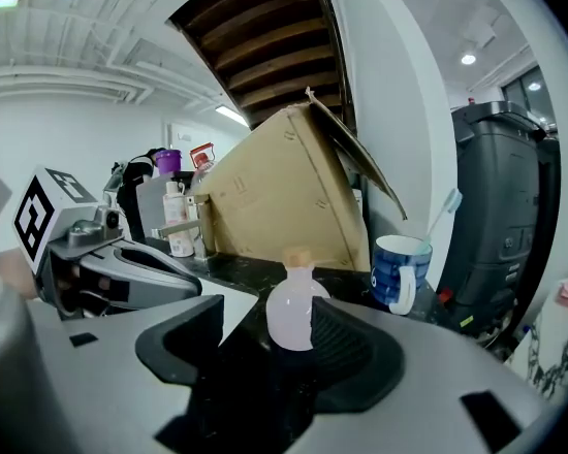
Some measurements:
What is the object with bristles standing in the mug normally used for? It is normally used for cleaning teeth.
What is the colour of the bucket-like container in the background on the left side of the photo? Purple
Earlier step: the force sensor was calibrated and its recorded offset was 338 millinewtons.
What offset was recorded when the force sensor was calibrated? The recorded offset was 338 millinewtons.
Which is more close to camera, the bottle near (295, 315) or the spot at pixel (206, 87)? The bottle near (295, 315).
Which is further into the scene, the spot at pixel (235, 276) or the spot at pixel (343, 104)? The spot at pixel (343, 104).
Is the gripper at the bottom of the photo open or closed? The gripper is open.
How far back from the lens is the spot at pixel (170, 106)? 1769 mm.
